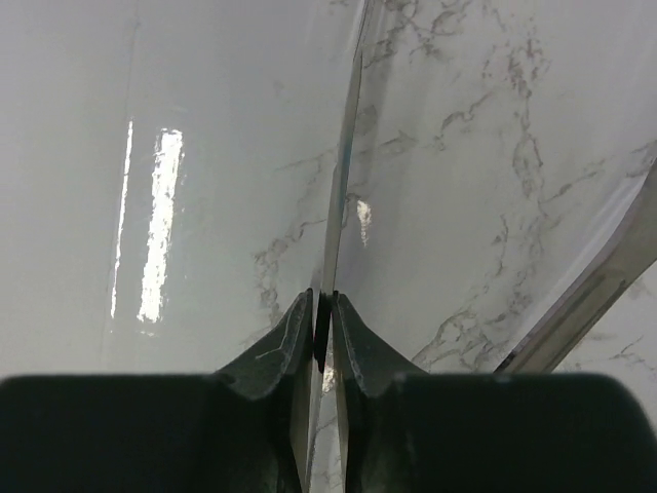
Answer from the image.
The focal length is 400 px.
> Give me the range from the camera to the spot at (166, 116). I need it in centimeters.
14.0
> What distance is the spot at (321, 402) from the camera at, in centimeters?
17.0
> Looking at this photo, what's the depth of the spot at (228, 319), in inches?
6.3
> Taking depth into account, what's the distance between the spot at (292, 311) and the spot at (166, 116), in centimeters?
8.2
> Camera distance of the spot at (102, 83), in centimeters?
13.7
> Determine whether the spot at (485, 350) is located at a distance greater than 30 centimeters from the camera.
nope
